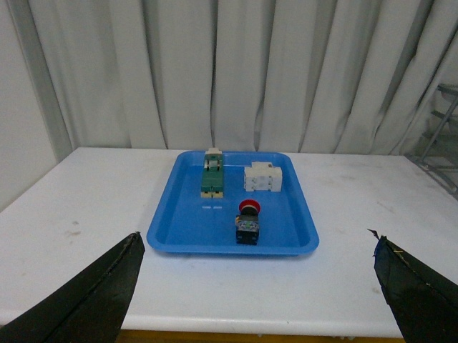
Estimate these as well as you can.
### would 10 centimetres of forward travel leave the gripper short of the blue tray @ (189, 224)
yes

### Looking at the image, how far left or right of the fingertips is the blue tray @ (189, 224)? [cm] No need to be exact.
Just about 8 centimetres left.

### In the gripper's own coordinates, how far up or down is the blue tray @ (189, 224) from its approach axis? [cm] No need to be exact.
Move the gripper 26 centimetres down.

